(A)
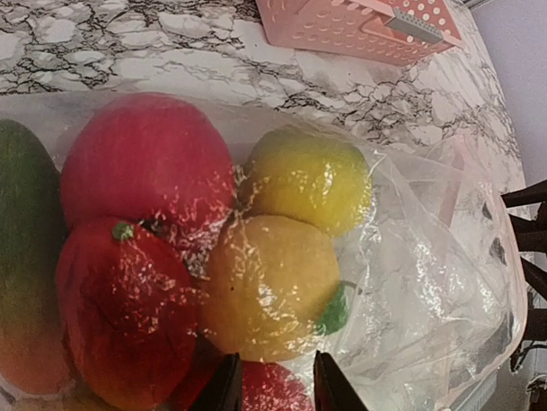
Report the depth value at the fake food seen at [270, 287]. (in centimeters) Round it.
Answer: 11 centimeters
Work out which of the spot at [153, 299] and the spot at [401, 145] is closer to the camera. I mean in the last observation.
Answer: The spot at [153, 299]
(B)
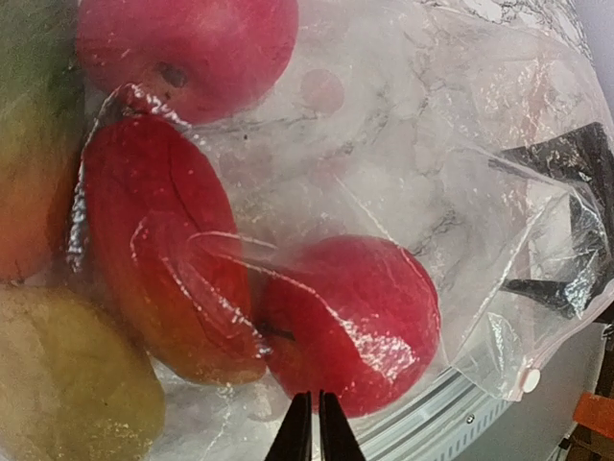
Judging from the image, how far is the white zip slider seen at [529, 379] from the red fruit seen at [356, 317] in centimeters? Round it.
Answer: 14 centimeters
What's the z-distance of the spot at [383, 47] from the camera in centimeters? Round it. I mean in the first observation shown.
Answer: 25 centimeters
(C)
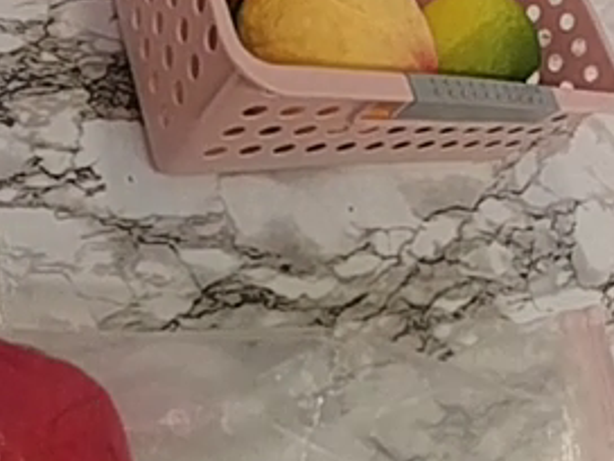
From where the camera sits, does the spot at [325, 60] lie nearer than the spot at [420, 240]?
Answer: Yep
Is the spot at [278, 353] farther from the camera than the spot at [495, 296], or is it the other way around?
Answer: The spot at [495, 296]
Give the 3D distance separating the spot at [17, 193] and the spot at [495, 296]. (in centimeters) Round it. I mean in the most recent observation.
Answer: 22 centimeters
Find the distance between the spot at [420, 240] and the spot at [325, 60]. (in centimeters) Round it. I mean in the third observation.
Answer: 11 centimeters
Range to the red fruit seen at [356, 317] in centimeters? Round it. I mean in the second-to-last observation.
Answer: 10 centimeters
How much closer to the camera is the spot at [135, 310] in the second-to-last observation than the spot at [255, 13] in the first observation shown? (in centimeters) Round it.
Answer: 12 centimeters
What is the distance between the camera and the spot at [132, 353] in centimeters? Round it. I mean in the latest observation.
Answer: 25 centimeters
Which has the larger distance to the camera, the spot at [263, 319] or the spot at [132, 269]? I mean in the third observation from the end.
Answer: The spot at [263, 319]
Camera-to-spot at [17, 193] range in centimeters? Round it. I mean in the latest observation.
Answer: 25 centimeters
